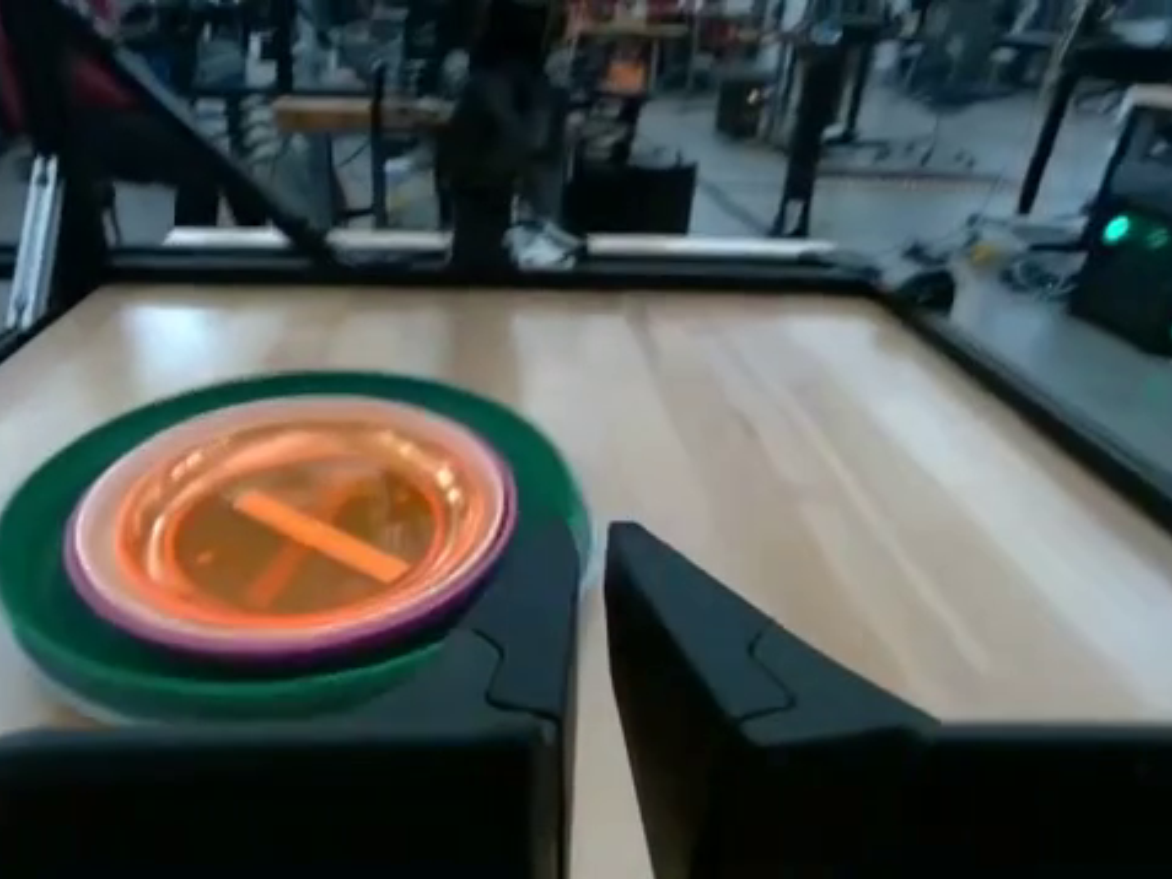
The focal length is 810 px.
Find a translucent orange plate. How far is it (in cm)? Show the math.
Location: (288, 536)
Opposite edges: (70, 530), (509, 530)
Span in the image = 509 − 70 = 439 px
Actual span ≈ 18.1 cm
Depth = focal length × actual span / span in the image = 810 × 18.1 / 439 = 33.4 cm
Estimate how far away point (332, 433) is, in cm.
40.3
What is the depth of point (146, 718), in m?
0.27
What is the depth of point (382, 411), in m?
0.41
